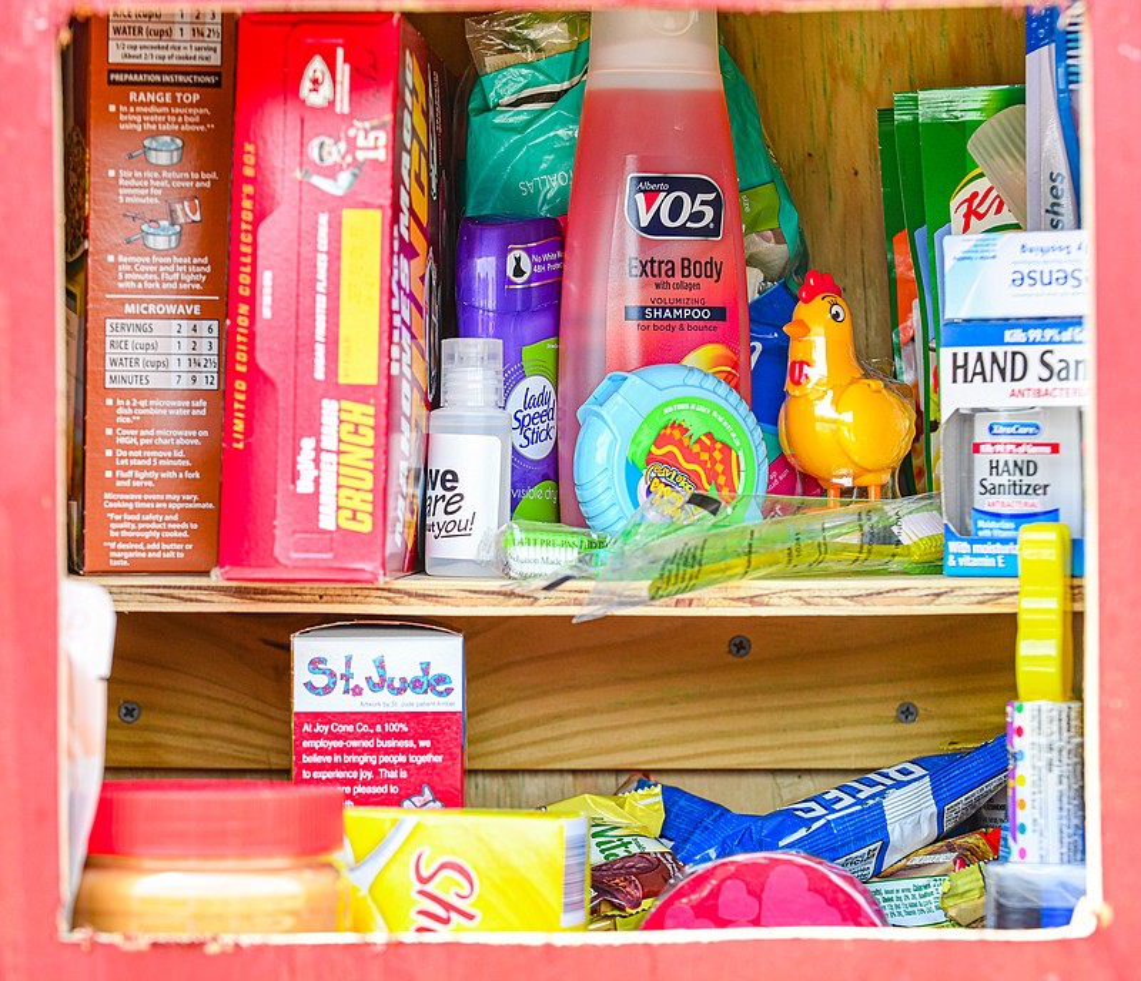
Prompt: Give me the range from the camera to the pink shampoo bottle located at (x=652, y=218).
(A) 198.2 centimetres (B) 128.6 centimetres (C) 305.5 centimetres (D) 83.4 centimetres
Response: D

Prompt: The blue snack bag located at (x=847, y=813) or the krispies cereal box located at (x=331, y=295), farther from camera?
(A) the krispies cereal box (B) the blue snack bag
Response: B

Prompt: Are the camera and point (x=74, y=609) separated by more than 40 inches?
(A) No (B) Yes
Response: A

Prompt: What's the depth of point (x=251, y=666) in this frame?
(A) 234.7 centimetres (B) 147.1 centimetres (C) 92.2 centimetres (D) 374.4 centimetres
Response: C

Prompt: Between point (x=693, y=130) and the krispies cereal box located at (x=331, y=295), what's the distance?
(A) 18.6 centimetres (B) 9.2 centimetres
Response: A

